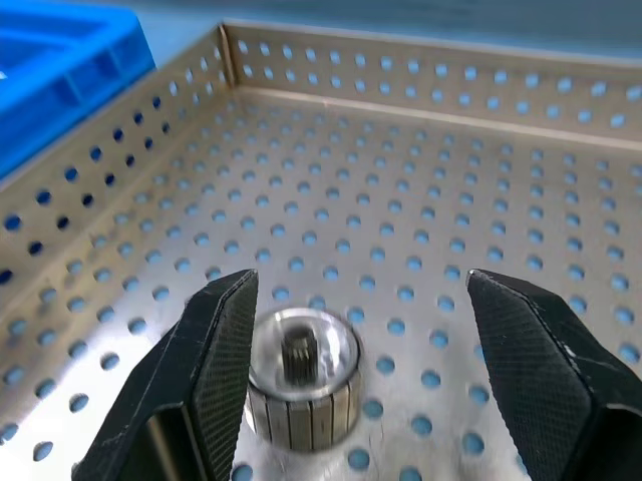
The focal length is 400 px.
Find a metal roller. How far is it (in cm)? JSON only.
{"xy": [304, 393], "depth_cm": 10.2}
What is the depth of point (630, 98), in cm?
19.7
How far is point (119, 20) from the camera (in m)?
0.196
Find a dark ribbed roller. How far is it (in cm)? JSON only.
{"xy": [299, 350], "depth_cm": 10.5}
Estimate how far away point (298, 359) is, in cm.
10.5
